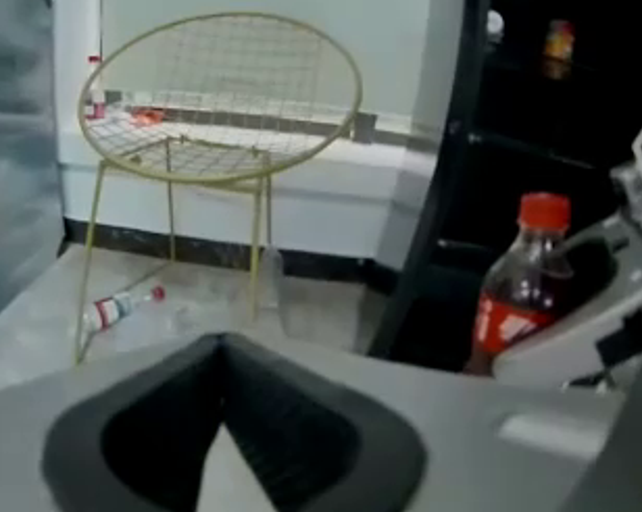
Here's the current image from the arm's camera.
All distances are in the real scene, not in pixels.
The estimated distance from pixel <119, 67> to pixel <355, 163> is 81 cm.
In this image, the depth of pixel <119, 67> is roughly 75 cm.
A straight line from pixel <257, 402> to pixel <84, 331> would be 73 cm long.
